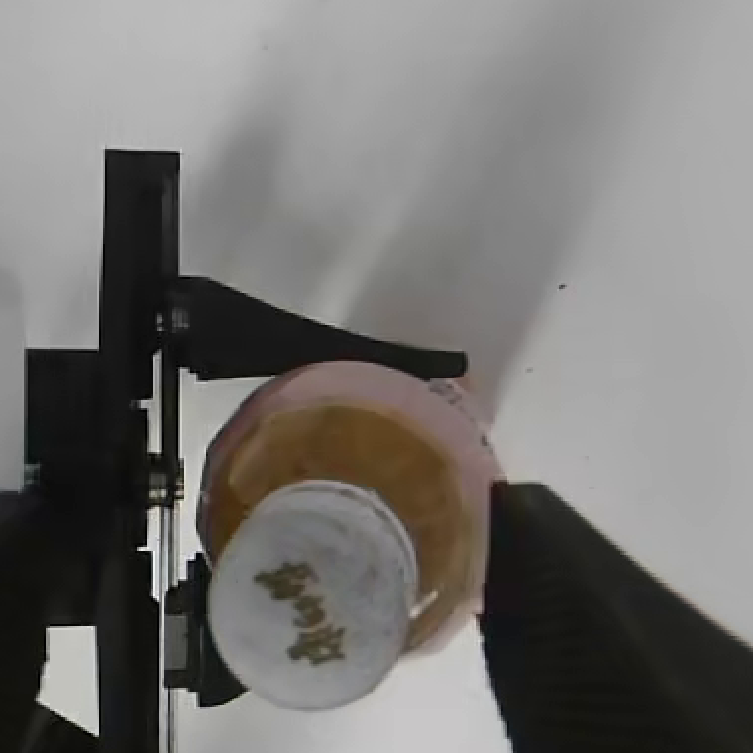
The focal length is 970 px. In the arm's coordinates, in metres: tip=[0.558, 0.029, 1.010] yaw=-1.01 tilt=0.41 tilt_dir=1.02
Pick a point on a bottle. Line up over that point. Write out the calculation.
Bottle: at (349, 454)
Going straight down, the gripper lands at: (266, 560)
Gap right in the picture ≈ 0.008 m
Gap up in the picture ≈ 0.008 m
Picture right, in the arm's axes = (cos(yaw), sin(yaw)) = (cos(-1.01), sin(-1.01)) = (0.532, -0.847)
Picture up, in the arm's axes = (-sin(yaw), cos(yaw)) = (0.847, 0.532)
Move = gap right * picture right + gap up * picture up = 0.008 * (0.532, -0.847) + 0.008 * (0.847, 0.532) = (0.011, -0.003) m
New position = tip + move = (0.558, 0.029) + (0.011, -0.003) = (0.569, 0.026) m
Distance to move = sqrt(0.011^2 + (-0.003)^2) = 0.011 m
Lined up before moving (within 0.02 m)? 0.011 < 0.02, so yes
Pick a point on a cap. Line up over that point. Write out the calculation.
Cap: at (312, 597)
Going straight down, the gripper lands at: (266, 560)
Gap right in the picture ≈ 0.007 m
Gap up in the picture ≈ -0.002 m
Picture right, in the arm's axes = (cos(yaw), sin(yaw)) = (cos(-1.01), sin(-1.01)) = (0.532, -0.847)
Picture up, in the arm's axes = (-sin(yaw), cos(yaw)) = (0.847, 0.532)
Move = gap right * picture right + gap up * picture up = 0.007 * (0.532, -0.847) + (-0.002) * (0.847, 0.532) = (0.002, -0.007) m
New position = tip + move = (0.558, 0.029) + (0.002, -0.007) = (0.560, 0.022) m
Distance to move = sqrt(0.002^2 + (-0.007)^2) = 0.007 m
Lined up before moving (within 0.02 m)? 0.007 < 0.02, so yes
